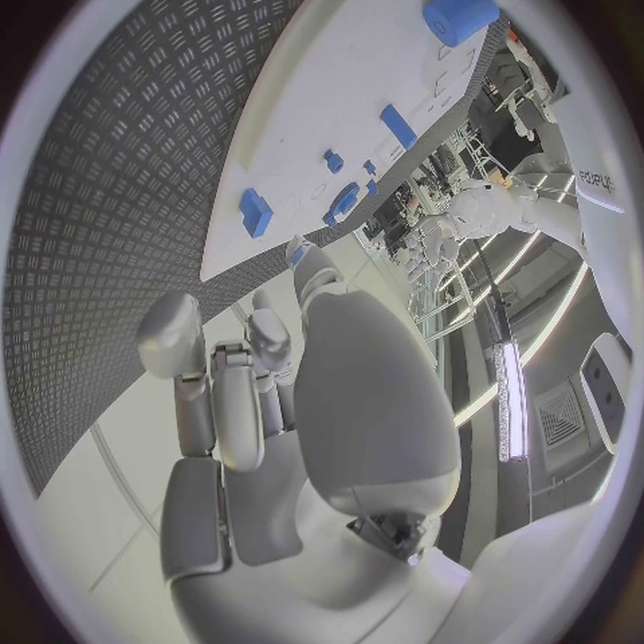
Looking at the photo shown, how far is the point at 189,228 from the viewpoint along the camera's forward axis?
109 millimetres

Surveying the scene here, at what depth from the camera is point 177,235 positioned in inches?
4.06

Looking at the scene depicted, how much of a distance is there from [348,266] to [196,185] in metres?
1.363

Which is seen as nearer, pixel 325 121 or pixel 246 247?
pixel 325 121

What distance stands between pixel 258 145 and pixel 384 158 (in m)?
0.277

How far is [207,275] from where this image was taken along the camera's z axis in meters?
0.169

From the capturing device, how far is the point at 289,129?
0.281 feet

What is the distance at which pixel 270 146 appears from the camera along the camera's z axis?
0.289 feet

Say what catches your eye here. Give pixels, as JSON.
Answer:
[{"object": "thick cylinder", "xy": [460, 18]}, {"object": "board", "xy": [322, 94]}]

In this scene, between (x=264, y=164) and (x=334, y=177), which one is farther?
(x=334, y=177)

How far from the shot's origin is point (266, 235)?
0.207m

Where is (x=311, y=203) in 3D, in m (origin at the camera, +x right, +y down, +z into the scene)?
(-0.004, -0.129, 0.227)

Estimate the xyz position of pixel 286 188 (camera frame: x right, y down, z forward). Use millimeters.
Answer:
(-28, -103, 155)

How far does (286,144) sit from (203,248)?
0.102 metres

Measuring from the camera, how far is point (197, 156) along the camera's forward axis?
2.82 inches

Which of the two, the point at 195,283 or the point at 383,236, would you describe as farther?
the point at 383,236

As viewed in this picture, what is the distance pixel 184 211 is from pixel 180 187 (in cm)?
1.8

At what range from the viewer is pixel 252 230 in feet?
0.415
